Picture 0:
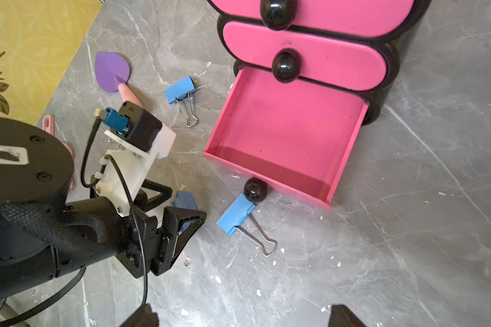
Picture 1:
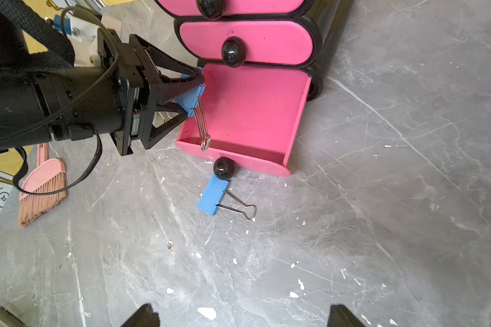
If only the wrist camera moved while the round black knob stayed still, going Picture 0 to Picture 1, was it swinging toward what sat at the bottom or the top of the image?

The bottom.

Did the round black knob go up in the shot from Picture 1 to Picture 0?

No.

